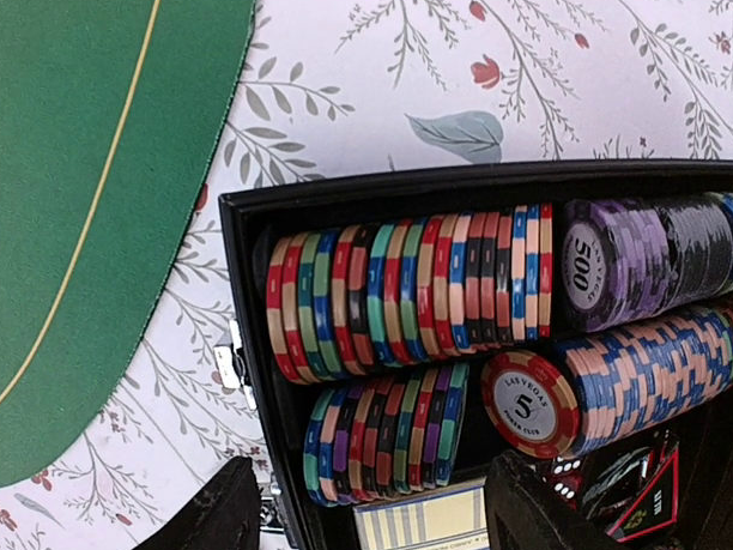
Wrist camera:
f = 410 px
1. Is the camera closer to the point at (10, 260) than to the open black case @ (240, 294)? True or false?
false
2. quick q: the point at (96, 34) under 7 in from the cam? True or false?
true
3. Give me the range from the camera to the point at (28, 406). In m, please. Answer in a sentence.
Measured from the camera, the point at (28, 406) is 0.125 m away.
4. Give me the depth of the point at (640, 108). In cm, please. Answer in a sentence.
The point at (640, 108) is at a depth of 13.1 cm.
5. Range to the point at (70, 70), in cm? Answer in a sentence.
Seen from the camera, the point at (70, 70) lies at a depth of 10.6 cm.
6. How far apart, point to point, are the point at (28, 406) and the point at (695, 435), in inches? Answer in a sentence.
As the crow flies, the point at (28, 406) to the point at (695, 435) is 11.7 in.
